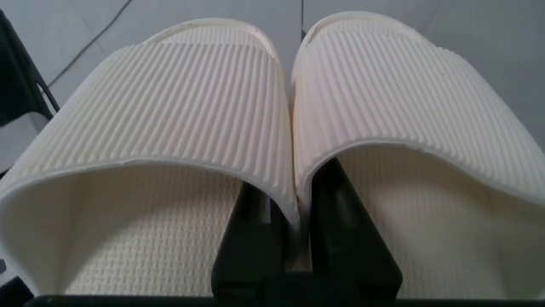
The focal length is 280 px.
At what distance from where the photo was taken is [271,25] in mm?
441

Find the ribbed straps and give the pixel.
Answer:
(196,94)
